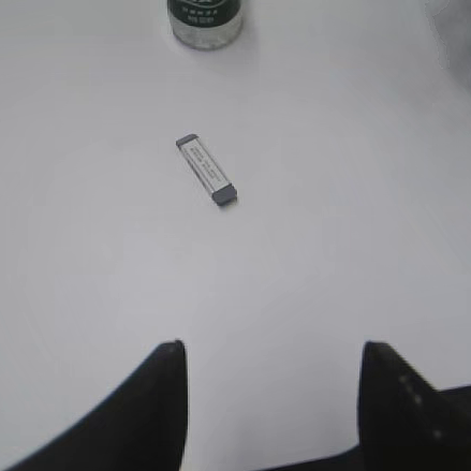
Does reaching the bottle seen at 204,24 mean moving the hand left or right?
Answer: left
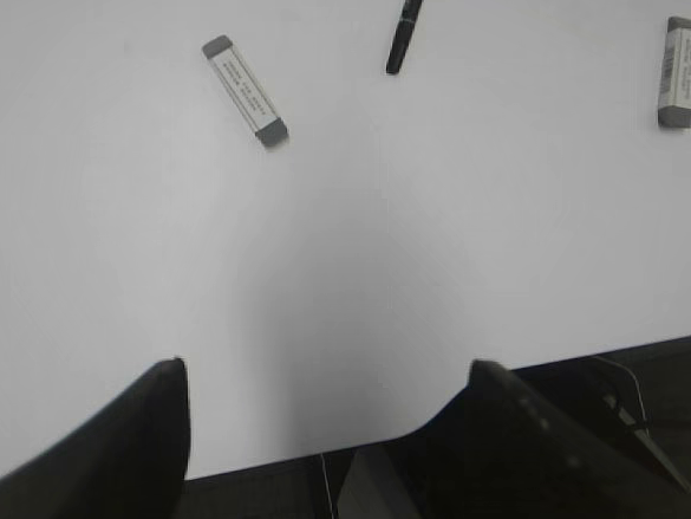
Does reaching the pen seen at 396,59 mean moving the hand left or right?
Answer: right
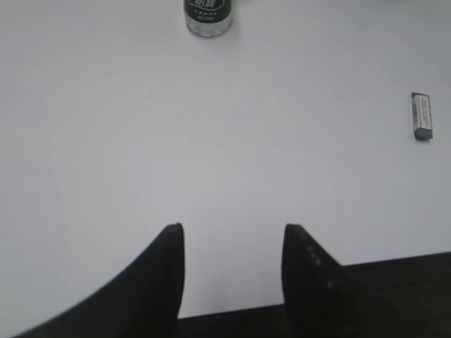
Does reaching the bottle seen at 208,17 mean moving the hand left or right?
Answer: left
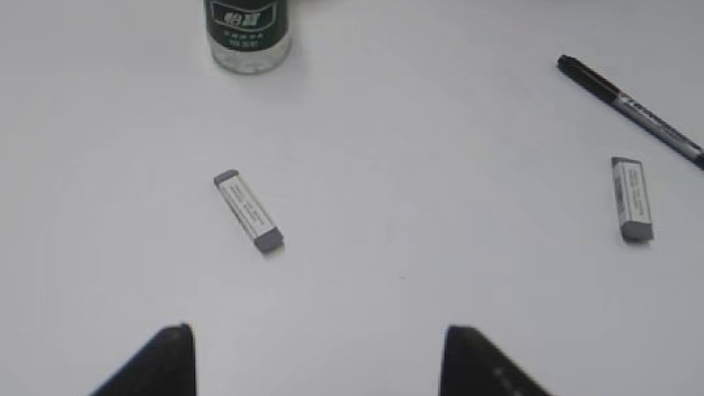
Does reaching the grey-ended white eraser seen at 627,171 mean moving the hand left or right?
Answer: right
